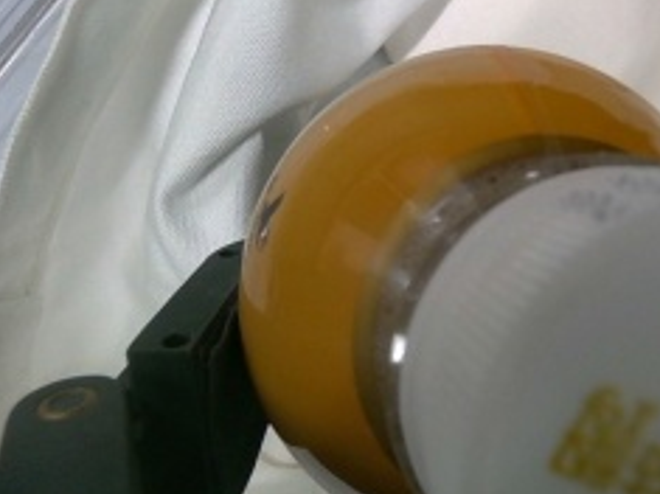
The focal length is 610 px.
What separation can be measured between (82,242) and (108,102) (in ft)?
0.142

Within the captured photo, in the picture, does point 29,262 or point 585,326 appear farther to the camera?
point 29,262

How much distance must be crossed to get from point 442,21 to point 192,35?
93 millimetres

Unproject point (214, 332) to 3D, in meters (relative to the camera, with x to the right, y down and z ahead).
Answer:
(-0.016, 0.012, 0.092)

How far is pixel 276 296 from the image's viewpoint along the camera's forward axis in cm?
8.5

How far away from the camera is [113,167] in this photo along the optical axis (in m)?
0.181

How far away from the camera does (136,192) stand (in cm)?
18.9

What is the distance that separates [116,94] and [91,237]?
0.146 ft

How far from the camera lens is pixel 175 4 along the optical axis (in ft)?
0.537

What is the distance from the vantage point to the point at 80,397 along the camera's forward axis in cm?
8.3

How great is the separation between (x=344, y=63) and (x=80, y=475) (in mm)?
126

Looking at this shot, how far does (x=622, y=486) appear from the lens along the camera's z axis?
44 millimetres

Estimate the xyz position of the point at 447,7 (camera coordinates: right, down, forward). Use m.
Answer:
(0.043, -0.087, 0.216)

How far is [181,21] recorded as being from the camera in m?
0.168

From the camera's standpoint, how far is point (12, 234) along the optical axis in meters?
0.144

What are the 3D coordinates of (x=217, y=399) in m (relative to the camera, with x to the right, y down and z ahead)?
(-0.015, 0.021, 0.088)

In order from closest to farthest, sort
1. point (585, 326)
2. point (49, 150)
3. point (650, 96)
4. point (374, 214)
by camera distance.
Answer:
point (585, 326)
point (374, 214)
point (49, 150)
point (650, 96)

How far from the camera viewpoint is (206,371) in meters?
0.086

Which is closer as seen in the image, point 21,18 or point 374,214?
point 374,214

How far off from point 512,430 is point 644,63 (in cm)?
22.3

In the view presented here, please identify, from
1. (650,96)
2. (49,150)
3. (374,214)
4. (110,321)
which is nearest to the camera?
(374,214)

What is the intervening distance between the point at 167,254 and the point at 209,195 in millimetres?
18
